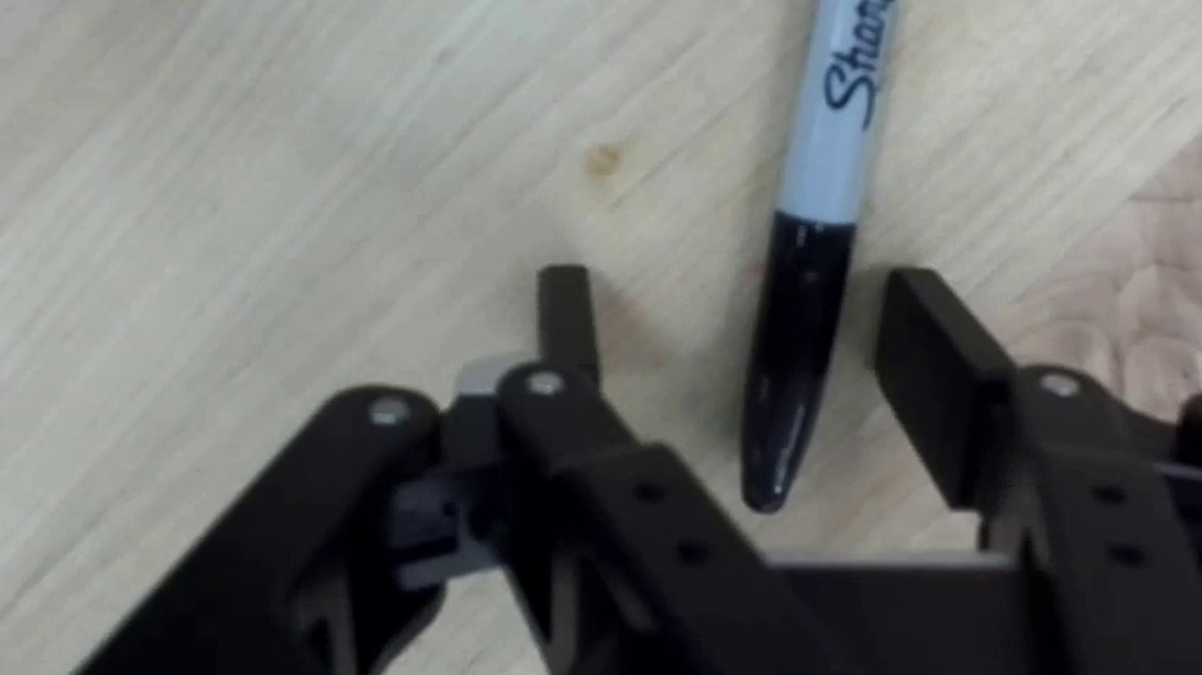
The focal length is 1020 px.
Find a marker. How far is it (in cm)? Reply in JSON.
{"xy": [802, 251], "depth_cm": 15.7}
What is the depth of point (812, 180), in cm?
15.5
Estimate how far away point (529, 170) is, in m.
0.165
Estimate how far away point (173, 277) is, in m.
0.168
